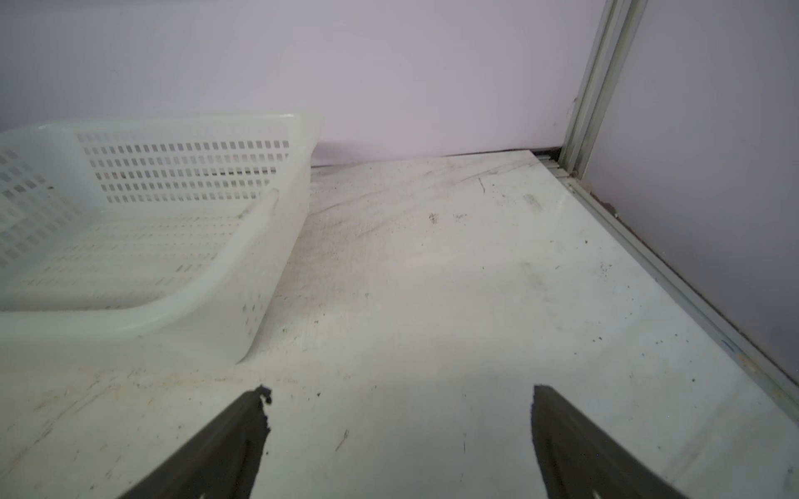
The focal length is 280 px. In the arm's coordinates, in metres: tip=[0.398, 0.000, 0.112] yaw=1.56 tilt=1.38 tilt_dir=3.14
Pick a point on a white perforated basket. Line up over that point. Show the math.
White perforated basket: pixel (129, 310)
Going straight down, the gripper lands at: (404, 491)
Offset right in the picture ≈ -0.113 m
Offset up in the picture ≈ 0.033 m
Picture right, in the arm's axes = (cos(yaw), sin(yaw)) = (cos(1.56), sin(1.56)) = (0.011, 1.000)
Picture up, in the arm's axes = (-sin(yaw), cos(yaw)) = (-1.000, 0.011)
Move = offset right * picture right + offset up * picture up = -0.113 * (0.011, 1.000) + 0.033 * (-1.000, 0.011) = (-0.034, -0.113) m
Target = tip + move = (0.398, 0.000) + (-0.034, -0.113) = (0.364, -0.113) m
Distance to move = sqrt((-0.034)^2 + (-0.113)^2) = 0.118 m
Lined up before the move (within 0.02 m)? 0.118 >= 0.02, so no
